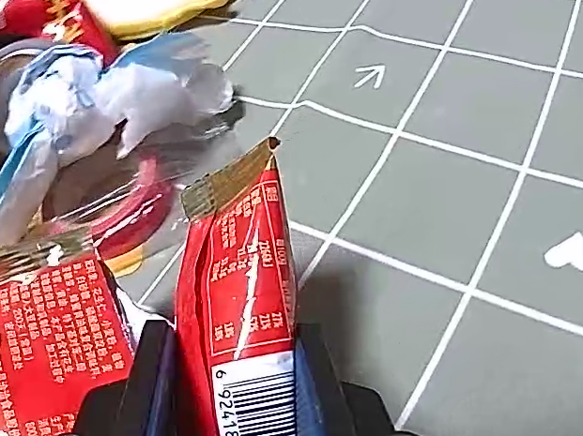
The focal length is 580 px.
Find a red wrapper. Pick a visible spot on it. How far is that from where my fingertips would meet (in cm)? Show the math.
Where the fingertips would meet: at (232, 349), depth ≈ 12.9 cm
Red wrapper: at (233, 301), depth ≈ 11.0 cm
Forward = object depth - fingertip depth = 11.0 - 12.9 = -1.9 cm
Right of the fingertips ≈ 0.0 cm
Down from the fingertips ≈ -1.5 cm
Total distance = √(forward² + right² + down²) = √((-1.9)² + 0.0² + (-1.5)²) = 2.4 cm
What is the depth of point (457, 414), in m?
0.132
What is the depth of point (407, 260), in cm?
16.6
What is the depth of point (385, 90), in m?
0.215
